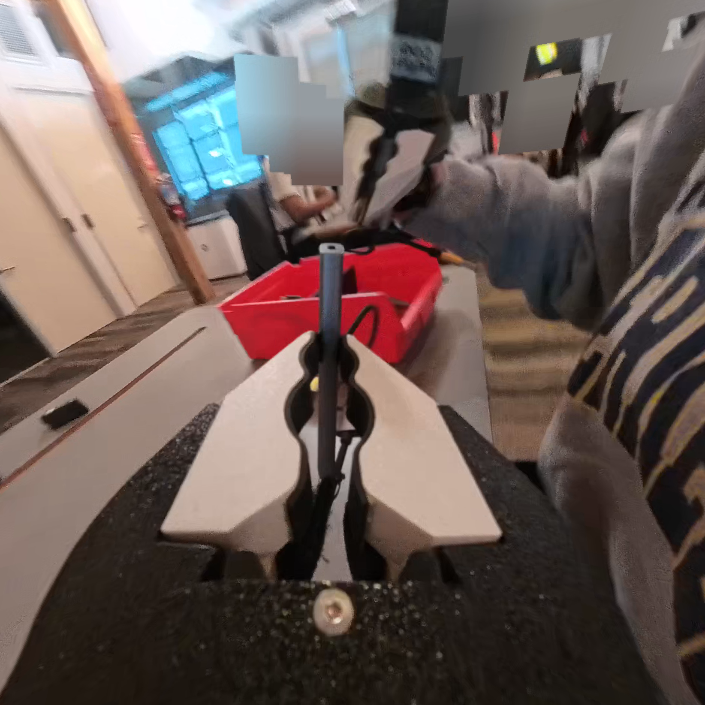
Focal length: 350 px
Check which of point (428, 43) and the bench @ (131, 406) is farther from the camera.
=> The bench @ (131, 406)
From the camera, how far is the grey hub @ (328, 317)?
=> 13.0cm
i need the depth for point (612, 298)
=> 37.9cm
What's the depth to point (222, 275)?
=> 475.3cm
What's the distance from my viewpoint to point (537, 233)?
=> 38.4cm
